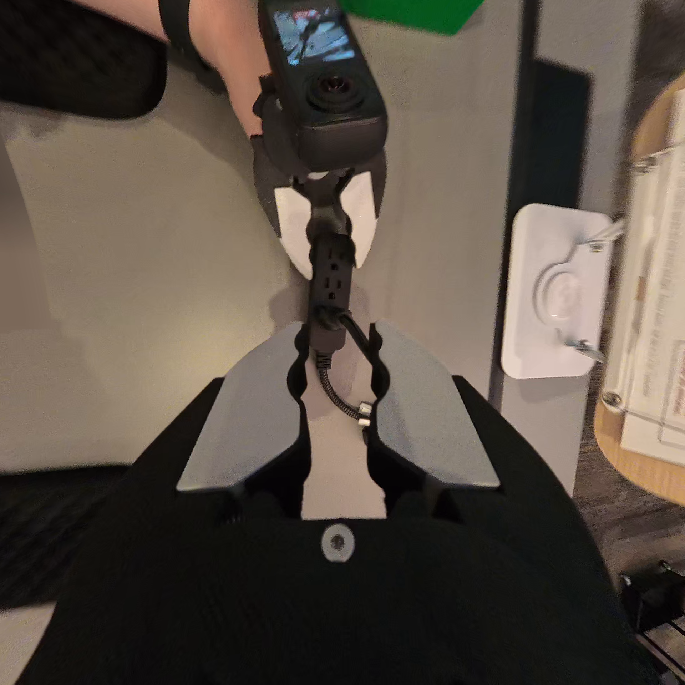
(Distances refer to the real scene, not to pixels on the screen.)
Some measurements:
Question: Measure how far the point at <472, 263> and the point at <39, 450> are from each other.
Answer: Roughly 491 mm

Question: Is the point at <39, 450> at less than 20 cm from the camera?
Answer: No

